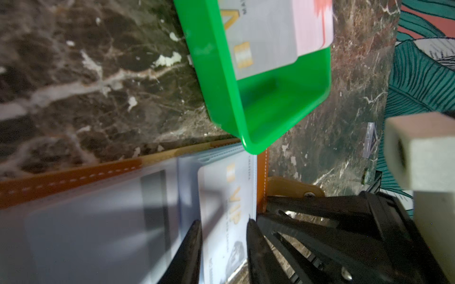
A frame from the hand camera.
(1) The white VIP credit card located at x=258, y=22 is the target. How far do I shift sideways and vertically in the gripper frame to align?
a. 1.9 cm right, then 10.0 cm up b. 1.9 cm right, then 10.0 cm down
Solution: a.
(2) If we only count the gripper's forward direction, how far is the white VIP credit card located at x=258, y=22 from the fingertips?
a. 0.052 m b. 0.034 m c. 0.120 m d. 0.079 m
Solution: b.
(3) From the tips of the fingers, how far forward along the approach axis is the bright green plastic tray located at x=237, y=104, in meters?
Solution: 0.006 m.
